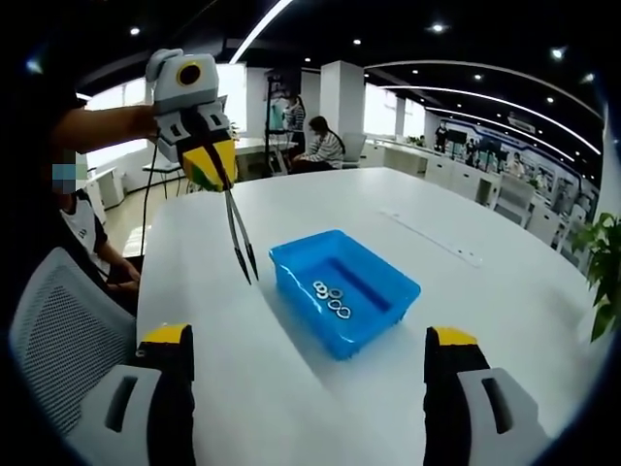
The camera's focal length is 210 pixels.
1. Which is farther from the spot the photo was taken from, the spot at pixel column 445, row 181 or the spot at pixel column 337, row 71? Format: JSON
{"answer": "spot at pixel column 337, row 71"}
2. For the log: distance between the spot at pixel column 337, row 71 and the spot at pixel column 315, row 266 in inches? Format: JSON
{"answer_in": 176.8}
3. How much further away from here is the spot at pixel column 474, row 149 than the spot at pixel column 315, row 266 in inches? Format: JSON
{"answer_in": 117.3}
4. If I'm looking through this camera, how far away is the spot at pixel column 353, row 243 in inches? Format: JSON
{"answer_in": 11.8}
